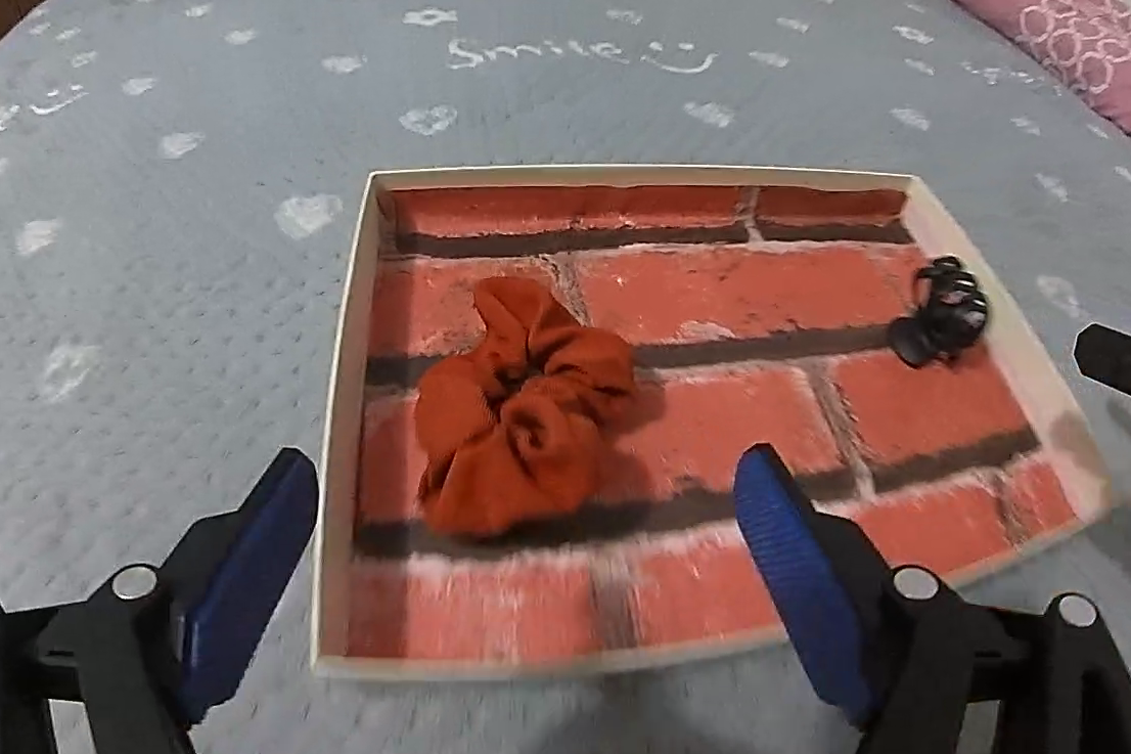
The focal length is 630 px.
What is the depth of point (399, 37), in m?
0.545
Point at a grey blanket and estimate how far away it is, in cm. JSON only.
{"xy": [59, 325], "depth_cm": 27.9}
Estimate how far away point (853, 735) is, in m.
0.157
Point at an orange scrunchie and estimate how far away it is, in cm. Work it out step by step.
Pixel: (508, 417)
Edges: (422, 380), (601, 454)
Size in the image = √((601 - 422)² + (454 - 380)²) = 194 px
True size ≈ 7.0 cm
Distance = focal length × true size / size in the image = 630 × 7.0 / 194 = 22.7 cm
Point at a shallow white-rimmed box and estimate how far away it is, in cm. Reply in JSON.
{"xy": [1020, 357], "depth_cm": 25.5}
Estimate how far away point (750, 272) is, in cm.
32.0
